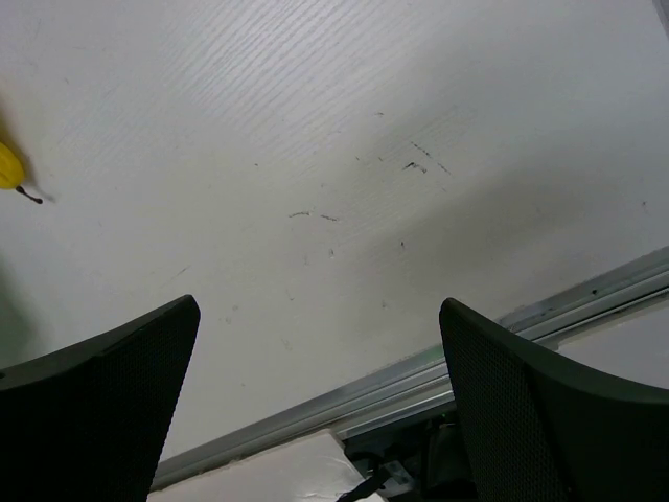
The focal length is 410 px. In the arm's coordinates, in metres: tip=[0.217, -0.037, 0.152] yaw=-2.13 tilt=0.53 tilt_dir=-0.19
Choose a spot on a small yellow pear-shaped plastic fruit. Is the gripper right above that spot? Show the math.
Small yellow pear-shaped plastic fruit: pixel (13, 175)
Going straight down, the gripper lands at: (369, 203)
Offset right in the image: about -0.274 m
Offset up in the image: about 0.010 m
Image right, in the arm's axes = (cos(yaw), sin(yaw)) = (cos(-2.13), sin(-2.13)) = (-0.531, -0.848)
Image up, in the arm's axes = (-sin(yaw), cos(yaw)) = (0.848, -0.531)
Move = offset right * image right + offset up * image up = -0.274 * (-0.531, -0.848) + 0.010 * (0.848, -0.531) = (0.154, 0.227) m
Goal = tip + move = (0.217, -0.037) + (0.154, 0.227) = (0.371, 0.190) m
Length of the move = sqrt(0.154^2 + 0.227^2) = 0.274 m
Lined up (within 0.02 m)? 0.274 >= 0.02, so no
